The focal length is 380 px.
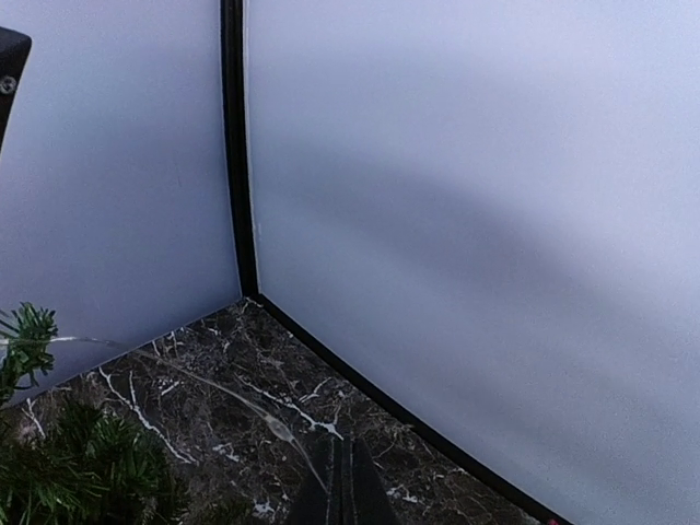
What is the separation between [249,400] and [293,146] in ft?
1.33

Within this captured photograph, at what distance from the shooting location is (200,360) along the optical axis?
2.036ft

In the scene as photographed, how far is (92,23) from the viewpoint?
39.4cm

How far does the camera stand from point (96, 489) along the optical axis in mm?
141

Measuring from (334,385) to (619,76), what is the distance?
56.5 centimetres

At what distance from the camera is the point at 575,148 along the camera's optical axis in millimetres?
271

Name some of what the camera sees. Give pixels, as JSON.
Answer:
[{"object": "thin clear light wire", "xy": [268, 416]}]

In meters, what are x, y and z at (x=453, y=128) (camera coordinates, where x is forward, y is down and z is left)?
(0.357, -0.139, -0.117)

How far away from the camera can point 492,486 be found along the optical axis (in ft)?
1.46

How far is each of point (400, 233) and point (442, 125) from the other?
0.15 m

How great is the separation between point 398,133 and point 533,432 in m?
0.40

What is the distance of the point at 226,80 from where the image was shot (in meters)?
0.59

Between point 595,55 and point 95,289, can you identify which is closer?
point 595,55

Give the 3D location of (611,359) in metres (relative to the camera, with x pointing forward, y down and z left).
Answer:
(0.297, 0.096, -0.271)

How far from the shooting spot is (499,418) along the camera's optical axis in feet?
1.42

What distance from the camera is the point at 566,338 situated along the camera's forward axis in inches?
13.12

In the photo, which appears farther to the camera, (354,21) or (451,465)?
(451,465)

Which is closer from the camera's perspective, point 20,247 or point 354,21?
point 354,21
